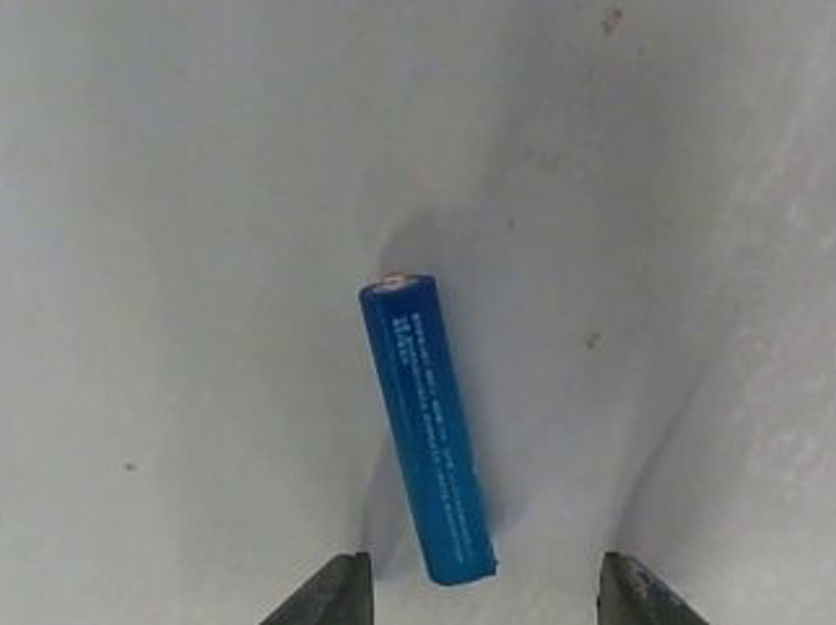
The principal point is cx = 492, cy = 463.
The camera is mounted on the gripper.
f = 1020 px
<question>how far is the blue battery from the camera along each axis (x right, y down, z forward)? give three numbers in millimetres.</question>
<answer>-11, -21, 132</answer>
